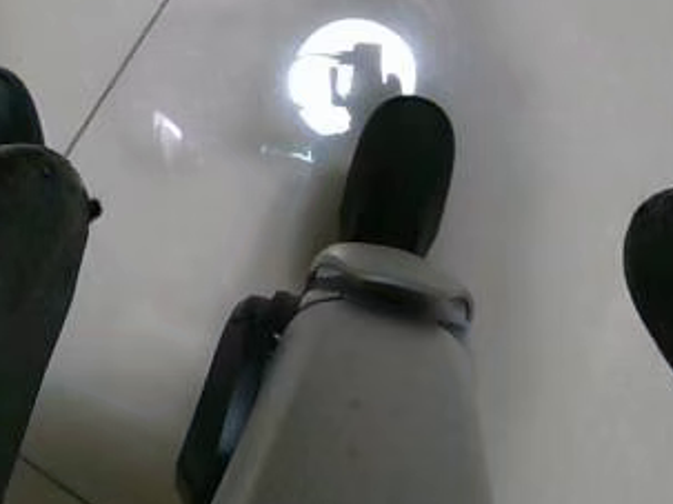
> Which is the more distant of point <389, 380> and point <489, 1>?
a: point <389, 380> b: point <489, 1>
b
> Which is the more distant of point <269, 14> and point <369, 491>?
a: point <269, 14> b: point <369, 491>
a
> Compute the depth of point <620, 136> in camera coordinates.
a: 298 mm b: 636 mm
b
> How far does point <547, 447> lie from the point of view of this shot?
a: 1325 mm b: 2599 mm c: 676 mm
c
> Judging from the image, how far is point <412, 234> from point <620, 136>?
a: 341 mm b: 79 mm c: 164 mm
c
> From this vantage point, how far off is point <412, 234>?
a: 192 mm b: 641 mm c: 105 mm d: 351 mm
b
